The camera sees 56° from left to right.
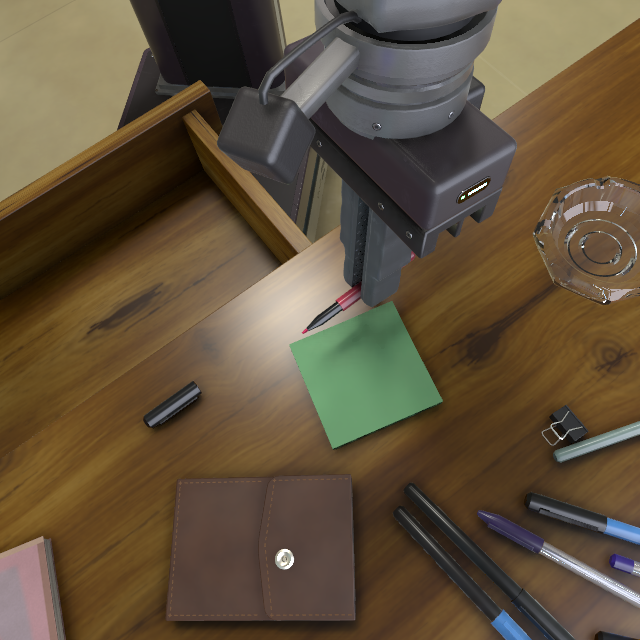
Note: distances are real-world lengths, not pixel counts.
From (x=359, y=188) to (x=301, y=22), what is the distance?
1496 millimetres

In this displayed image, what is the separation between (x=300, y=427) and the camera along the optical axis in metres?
0.406

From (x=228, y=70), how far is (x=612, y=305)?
3.085 feet

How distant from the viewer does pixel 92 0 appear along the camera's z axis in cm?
170.7

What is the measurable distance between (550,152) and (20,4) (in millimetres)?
1796

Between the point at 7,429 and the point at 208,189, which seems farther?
the point at 208,189

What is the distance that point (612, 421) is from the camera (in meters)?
0.390

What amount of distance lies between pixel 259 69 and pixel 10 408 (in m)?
0.821

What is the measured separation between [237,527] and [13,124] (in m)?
1.523

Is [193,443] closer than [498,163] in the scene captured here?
No

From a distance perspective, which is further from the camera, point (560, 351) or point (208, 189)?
point (208, 189)

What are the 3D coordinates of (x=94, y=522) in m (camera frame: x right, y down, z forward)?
(-0.146, 0.131, 0.394)

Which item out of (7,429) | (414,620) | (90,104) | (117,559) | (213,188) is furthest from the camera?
(90,104)

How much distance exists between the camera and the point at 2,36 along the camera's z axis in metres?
1.682

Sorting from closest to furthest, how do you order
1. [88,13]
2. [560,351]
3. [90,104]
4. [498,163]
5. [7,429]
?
1. [498,163]
2. [560,351]
3. [7,429]
4. [90,104]
5. [88,13]

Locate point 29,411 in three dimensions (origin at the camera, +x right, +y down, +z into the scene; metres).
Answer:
(-0.260, 0.082, 0.543)

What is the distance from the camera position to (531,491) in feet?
1.239

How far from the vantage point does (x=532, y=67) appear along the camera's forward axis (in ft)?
4.840

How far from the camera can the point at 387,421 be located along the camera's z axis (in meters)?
0.398

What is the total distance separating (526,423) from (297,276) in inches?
7.46

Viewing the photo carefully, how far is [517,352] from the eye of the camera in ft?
1.355

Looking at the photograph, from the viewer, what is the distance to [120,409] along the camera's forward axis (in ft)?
1.385

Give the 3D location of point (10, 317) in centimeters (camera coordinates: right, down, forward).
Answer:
(-29.7, -0.2, 58.3)
